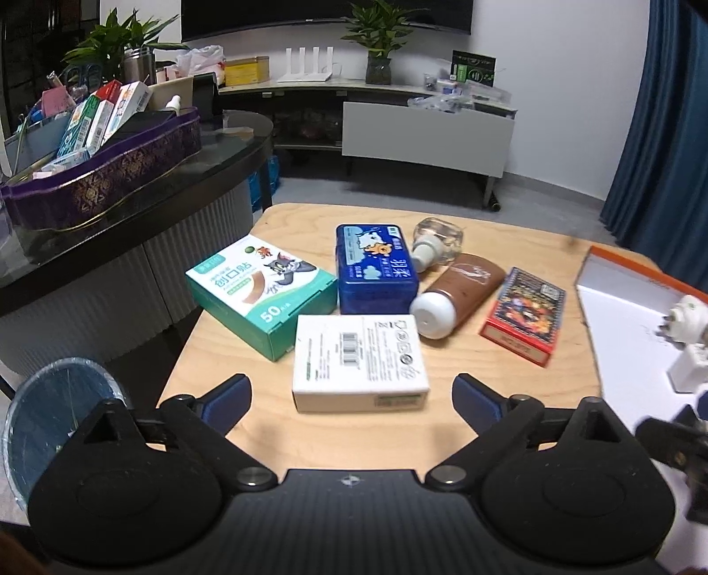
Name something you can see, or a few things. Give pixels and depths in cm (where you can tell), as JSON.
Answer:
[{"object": "blue tin", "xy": [376, 270], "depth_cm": 23.6}, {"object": "brown tube", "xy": [460, 294], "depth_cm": 22.7}, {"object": "glass bottle", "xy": [438, 241]}, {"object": "bin", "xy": [48, 415]}, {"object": "red card box", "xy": [524, 316], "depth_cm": 22.7}, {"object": "white barcode box", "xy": [360, 360], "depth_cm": 18.5}]

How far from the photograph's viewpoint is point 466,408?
4.65 inches

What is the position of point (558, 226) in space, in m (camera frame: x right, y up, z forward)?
(0.914, 0.338, 1.236)

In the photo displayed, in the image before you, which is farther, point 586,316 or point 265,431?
point 586,316

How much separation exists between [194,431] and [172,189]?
0.299 meters

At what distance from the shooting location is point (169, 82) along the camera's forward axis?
377 mm

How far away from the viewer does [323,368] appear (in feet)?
0.590

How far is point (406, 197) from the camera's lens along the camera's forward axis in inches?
50.16

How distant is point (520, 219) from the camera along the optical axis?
1.234m

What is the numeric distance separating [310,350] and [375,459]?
0.073 metres

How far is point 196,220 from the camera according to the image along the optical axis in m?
0.395

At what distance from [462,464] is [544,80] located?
1.716m

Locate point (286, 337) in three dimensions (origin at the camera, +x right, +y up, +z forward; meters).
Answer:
(-0.043, -0.023, 0.210)

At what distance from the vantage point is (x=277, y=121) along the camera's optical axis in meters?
1.194

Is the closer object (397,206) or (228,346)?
(228,346)

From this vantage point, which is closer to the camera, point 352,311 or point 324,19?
point 352,311

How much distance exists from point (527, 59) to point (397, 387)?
1.639 meters

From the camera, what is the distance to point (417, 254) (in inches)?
10.76
